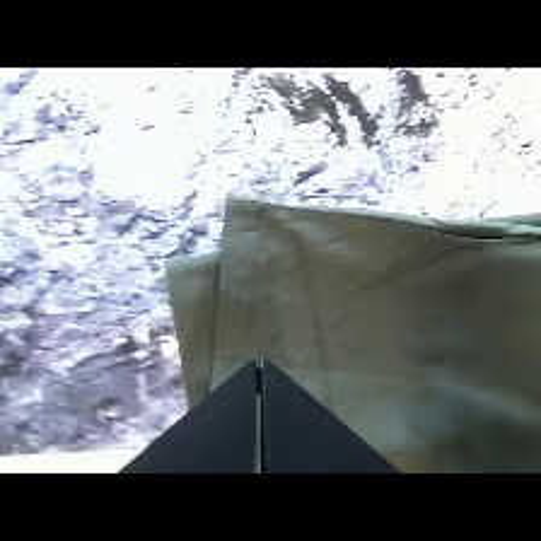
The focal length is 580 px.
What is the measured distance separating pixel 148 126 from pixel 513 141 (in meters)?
0.210

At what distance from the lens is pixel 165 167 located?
1.144 feet

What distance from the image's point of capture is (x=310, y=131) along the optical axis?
1.107ft

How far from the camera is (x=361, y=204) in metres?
0.338

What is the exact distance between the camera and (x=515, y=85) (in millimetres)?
322

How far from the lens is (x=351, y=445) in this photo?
11.6 cm

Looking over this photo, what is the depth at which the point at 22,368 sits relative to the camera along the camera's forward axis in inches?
14.63

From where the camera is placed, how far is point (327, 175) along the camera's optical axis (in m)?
0.338

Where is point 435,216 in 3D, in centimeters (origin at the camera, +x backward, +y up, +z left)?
(-33.2, 3.7, -10.5)

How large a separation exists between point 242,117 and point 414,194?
4.31 inches

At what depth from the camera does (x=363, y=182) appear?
336 millimetres

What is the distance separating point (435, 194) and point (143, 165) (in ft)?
0.566

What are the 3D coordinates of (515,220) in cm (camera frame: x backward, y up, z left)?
(-32.7, 3.3, -14.8)

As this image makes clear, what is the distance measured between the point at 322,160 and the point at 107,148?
5.11 inches

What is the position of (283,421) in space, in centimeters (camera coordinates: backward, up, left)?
(-12.6, -3.1, -0.7)

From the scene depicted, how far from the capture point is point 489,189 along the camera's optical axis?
0.328 metres

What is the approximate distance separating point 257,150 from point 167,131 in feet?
0.181

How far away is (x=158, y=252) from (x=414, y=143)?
16.3 centimetres
